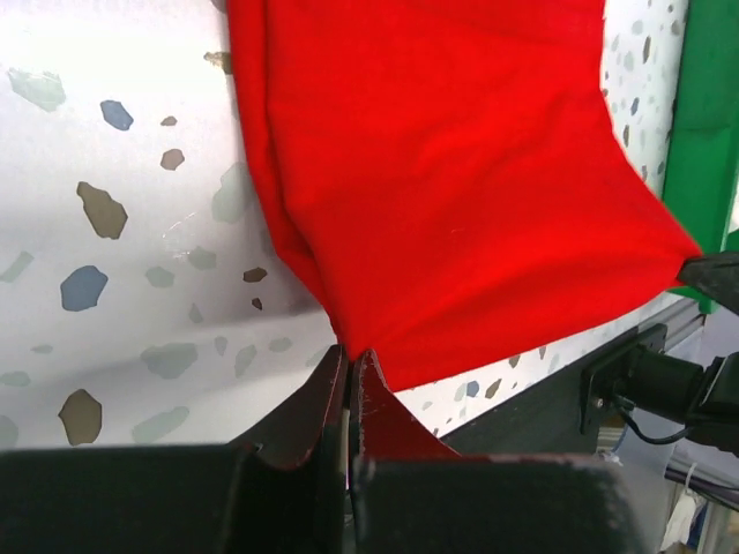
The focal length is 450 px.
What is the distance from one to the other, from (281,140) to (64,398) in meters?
0.116

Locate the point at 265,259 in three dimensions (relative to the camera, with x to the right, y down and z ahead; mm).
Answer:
(-46, -9, 185)

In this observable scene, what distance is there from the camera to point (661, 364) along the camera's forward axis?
17.48 inches

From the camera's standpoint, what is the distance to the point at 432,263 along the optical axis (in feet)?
0.605

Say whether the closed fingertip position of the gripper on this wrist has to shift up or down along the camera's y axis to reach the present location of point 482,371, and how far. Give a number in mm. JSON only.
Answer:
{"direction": "down", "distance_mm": 38}

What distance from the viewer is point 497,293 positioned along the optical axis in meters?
0.192

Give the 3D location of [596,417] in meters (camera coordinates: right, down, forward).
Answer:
(0.221, 0.137, 0.450)

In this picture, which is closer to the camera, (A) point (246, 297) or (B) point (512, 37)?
(A) point (246, 297)

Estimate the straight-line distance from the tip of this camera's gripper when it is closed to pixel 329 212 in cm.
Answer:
5.9

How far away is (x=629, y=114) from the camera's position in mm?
378

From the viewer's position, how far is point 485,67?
0.236 meters

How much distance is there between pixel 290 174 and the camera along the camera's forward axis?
17.1cm

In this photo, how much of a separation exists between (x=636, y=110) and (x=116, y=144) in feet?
1.337

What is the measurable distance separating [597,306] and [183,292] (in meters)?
0.196

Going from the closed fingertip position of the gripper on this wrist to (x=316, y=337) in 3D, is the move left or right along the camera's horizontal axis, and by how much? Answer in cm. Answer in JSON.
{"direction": "left", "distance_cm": 2.0}

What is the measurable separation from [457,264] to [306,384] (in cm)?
10.2

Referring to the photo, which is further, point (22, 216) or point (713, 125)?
point (713, 125)

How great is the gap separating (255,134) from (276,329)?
3.19 inches

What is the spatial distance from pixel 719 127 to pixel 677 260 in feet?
0.757

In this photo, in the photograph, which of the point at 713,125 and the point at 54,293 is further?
the point at 713,125

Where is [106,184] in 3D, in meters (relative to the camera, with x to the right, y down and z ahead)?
(-0.087, -0.031, 0.143)

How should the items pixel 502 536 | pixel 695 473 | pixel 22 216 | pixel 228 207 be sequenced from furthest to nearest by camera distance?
pixel 695 473
pixel 228 207
pixel 22 216
pixel 502 536

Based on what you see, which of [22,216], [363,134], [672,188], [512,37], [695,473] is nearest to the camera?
[22,216]

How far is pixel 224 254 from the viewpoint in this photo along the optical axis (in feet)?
0.569

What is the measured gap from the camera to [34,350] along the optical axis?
0.457ft

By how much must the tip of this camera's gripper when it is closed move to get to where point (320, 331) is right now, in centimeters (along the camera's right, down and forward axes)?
(-1.8, 0.0, 6.4)

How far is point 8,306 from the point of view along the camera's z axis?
5.25 inches
